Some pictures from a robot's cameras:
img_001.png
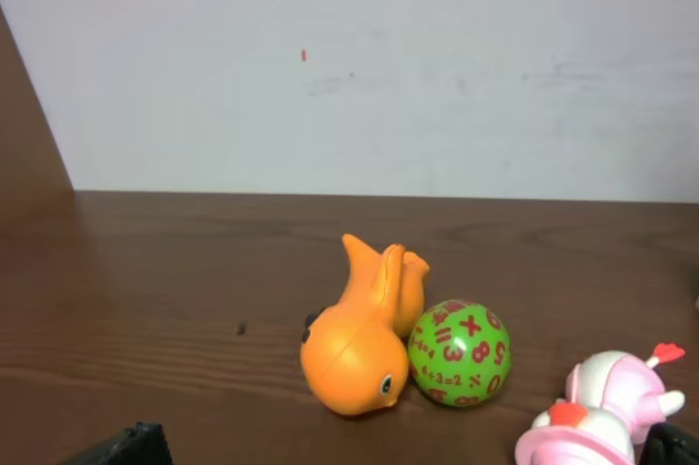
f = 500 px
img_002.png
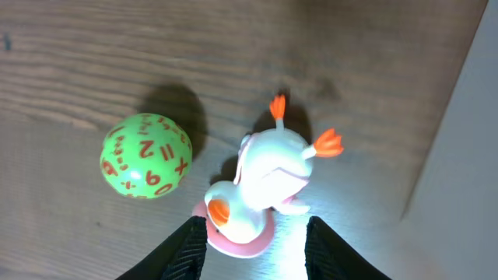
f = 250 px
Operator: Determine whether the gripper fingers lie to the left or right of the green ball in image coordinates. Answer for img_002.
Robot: right
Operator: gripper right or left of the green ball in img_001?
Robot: left
